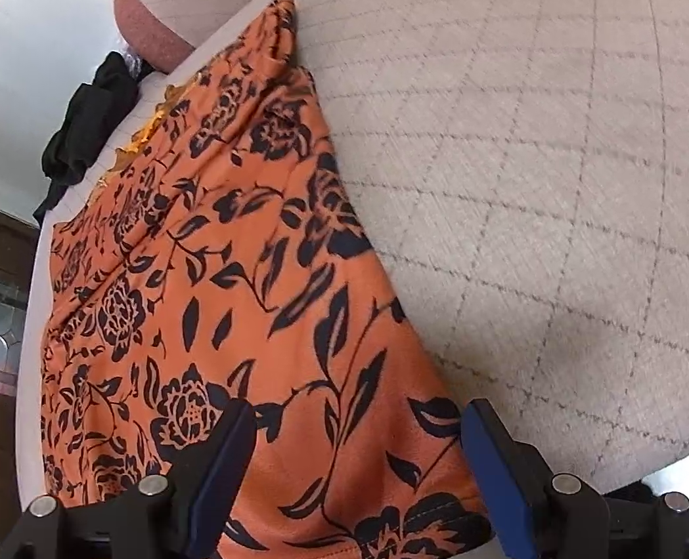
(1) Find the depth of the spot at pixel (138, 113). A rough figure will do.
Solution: Maybe 22 inches.
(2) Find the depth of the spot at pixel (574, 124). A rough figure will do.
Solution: Maybe 6 inches.
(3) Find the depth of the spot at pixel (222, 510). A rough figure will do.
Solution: Maybe 3 inches.
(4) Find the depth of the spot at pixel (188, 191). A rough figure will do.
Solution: Maybe 12 inches.
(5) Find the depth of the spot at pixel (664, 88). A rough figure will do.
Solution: Maybe 5 inches.
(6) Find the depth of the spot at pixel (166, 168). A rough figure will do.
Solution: Maybe 14 inches.
